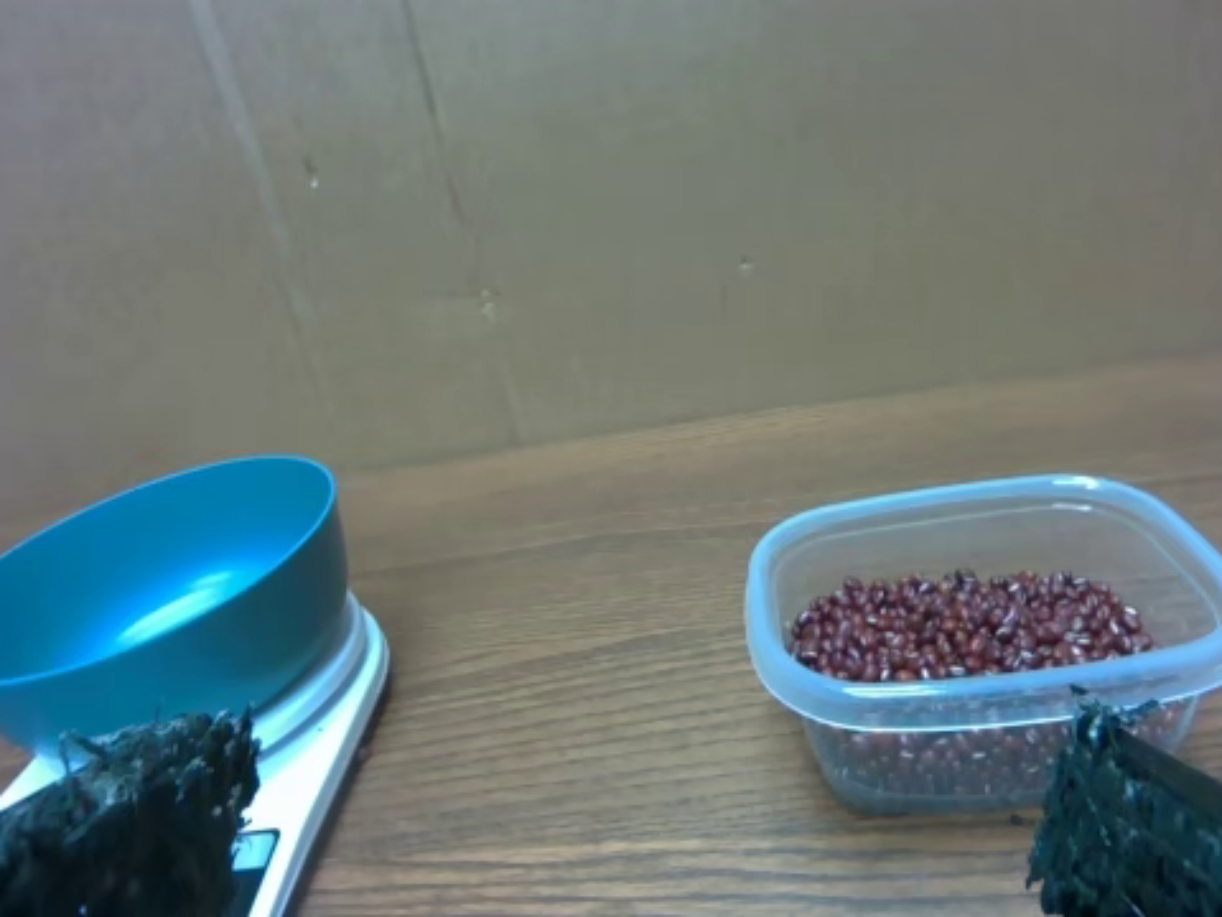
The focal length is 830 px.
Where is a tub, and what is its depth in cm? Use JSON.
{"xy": [869, 742], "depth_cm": 26.0}
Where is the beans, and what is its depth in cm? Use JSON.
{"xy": [971, 625], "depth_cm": 31.0}
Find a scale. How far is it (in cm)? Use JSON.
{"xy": [322, 727], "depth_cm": 35.2}
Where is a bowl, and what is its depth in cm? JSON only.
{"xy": [143, 599], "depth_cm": 41.5}
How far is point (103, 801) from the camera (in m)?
0.071
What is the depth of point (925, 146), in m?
0.541
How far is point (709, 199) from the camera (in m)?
0.564
